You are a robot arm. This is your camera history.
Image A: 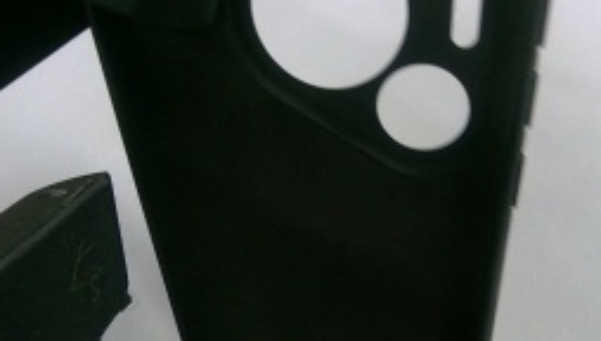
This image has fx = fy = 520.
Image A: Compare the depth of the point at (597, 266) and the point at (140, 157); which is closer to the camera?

The point at (140, 157).

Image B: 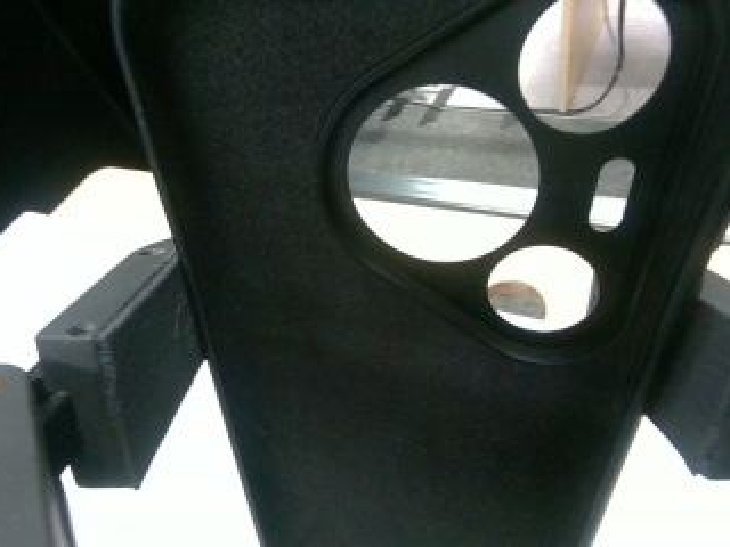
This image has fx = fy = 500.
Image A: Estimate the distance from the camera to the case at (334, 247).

112 mm.

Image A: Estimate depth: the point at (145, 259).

262 mm.

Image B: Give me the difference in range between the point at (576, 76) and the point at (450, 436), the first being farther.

1383 mm.

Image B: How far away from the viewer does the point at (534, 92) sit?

1441 mm.

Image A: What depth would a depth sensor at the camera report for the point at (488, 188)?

95 mm.

